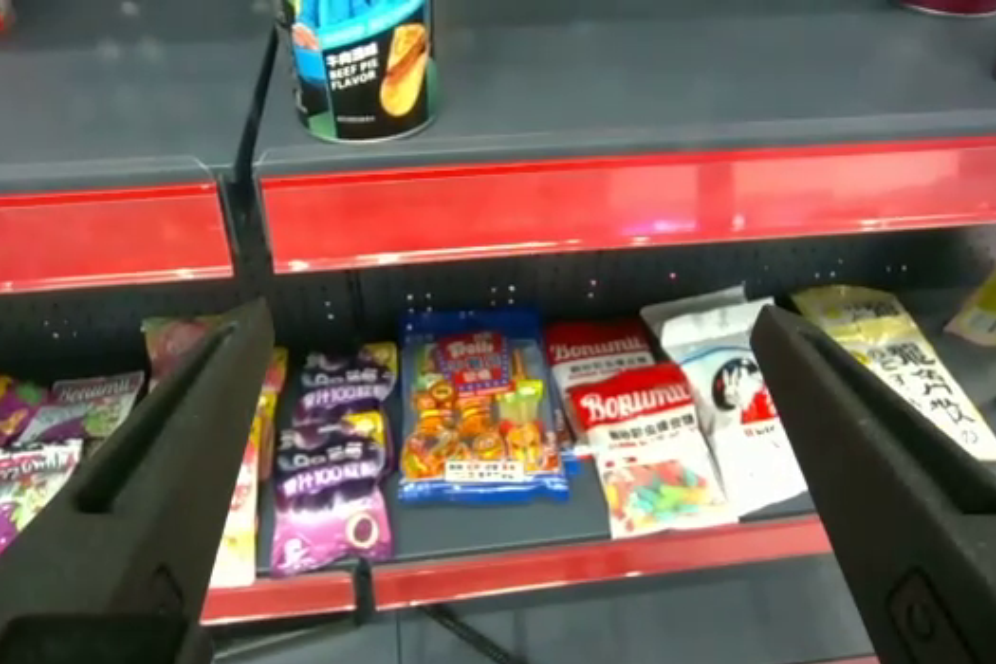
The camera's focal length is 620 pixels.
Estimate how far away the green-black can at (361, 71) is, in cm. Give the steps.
Actual span ~ 5.5 cm
Edge pixels: (296, 71), (429, 71)
Span in the image = 429 - 296 = 133 px
Distance from the camera = focal length * actual span / span in the image = 620 * 5.5 / 133 = 25.6 cm
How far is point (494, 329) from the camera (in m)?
0.71
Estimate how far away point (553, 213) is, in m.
0.27
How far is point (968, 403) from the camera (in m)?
0.67
